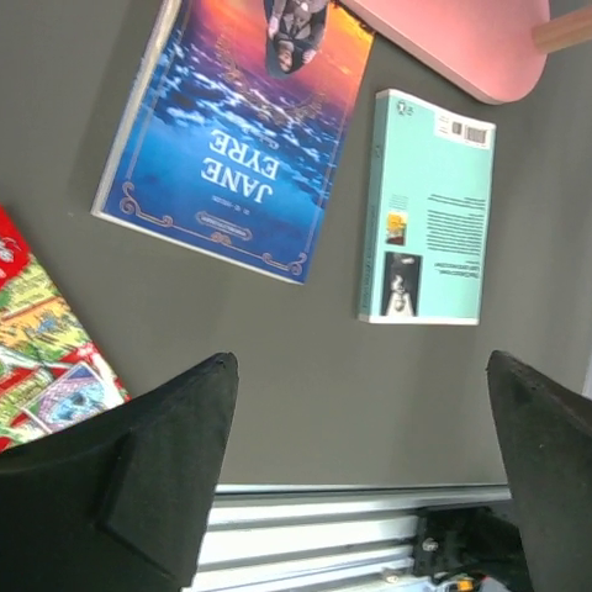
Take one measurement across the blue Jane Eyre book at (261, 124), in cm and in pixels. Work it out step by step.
Real size ≈ 14.9 cm
Endpoints: (134, 84), (341, 150)
Size in the image = √((341 - 134)² + (150 - 84)²) = 217 px
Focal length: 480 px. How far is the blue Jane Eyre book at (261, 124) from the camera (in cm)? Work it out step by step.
Depth = focal length · real size / size in the image = 480 · 14.9 / 217 = 33.0 cm
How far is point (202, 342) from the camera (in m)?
0.34
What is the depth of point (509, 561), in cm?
47.2
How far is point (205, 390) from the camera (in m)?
0.13
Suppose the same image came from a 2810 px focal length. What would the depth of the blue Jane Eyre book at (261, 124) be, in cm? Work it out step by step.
Depth = focal length · real size / size in the image = 2810 · 14.9 / 217 = 192.9 cm
